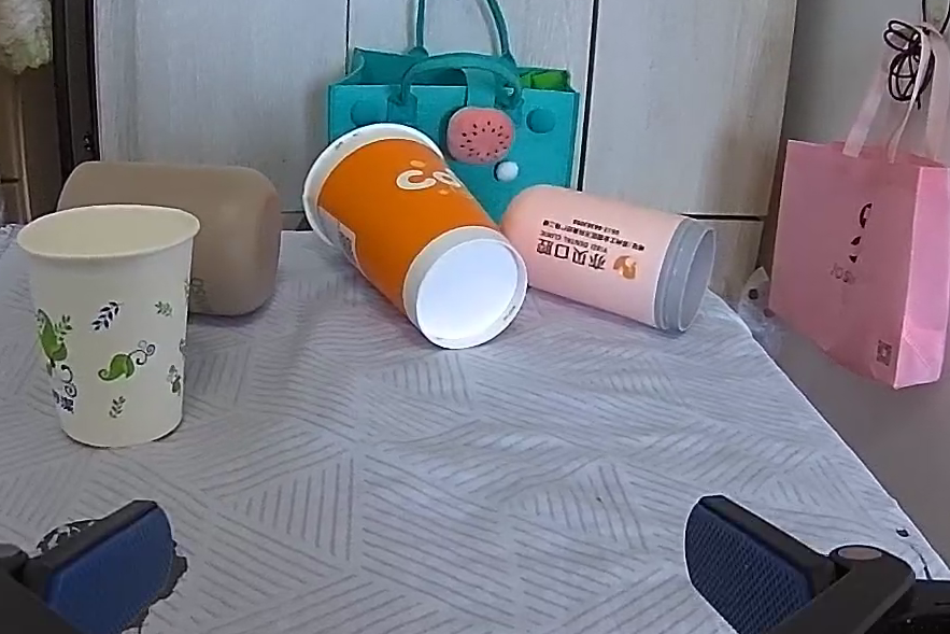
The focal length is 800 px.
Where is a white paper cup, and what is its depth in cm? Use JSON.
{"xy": [108, 271], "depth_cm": 25.4}
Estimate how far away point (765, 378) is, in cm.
37.7
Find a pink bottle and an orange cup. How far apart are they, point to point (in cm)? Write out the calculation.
Pink bottle: at (617, 257), depth ≈ 40.4 cm
Orange cup: at (383, 199), depth ≈ 40.1 cm
Difference across the image ≈ 12.3 cm
Depth difference = 40.4 − 40.1 = 0.3 cm
Straight-line distance = √(difference across the image² + depth difference²) = √(12.3² + 0.3²) = 12.3 cm
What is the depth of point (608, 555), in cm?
25.5
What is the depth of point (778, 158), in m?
1.215
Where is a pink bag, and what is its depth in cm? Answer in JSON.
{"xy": [861, 228], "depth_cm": 89.5}
